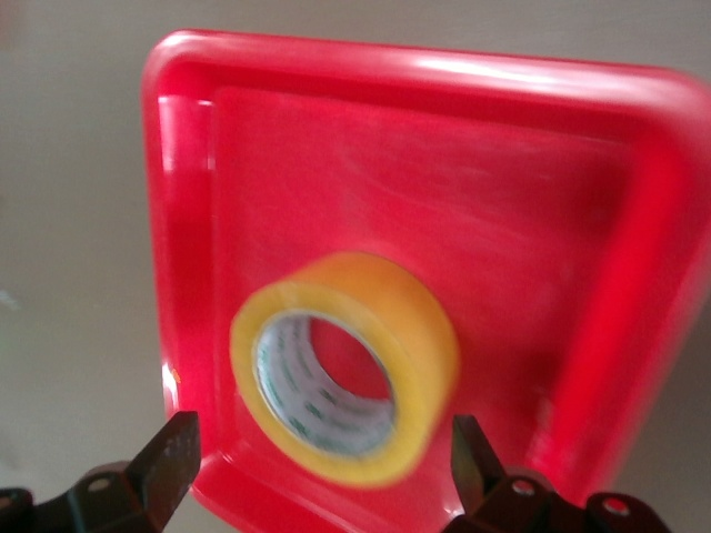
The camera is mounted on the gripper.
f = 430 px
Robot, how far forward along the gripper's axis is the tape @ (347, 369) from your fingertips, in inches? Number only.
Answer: 3.9
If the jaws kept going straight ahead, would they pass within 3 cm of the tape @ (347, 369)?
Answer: yes
